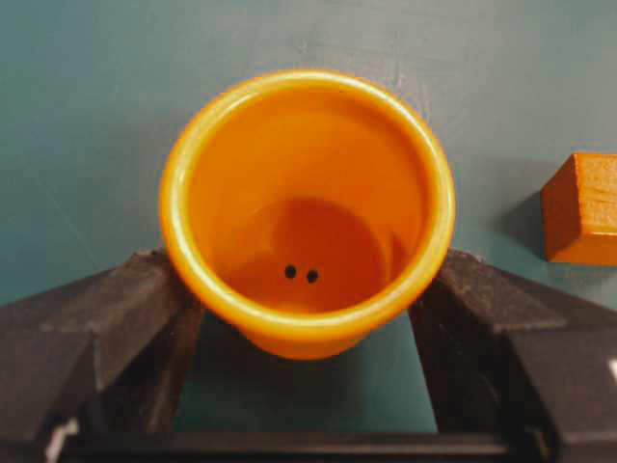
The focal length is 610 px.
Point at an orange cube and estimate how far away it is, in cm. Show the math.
Position in the image: (582, 207)
Edge pixels: (578, 152), (578, 263)
Size in the image = 263 - 152 = 111 px
Actual size ≈ 3.3 cm
Depth = focal length × actual size / size in the image = 610 × 3.3 / 111 = 18.1 cm
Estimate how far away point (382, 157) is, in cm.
13.9
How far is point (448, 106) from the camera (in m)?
0.205
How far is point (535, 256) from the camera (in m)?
0.185
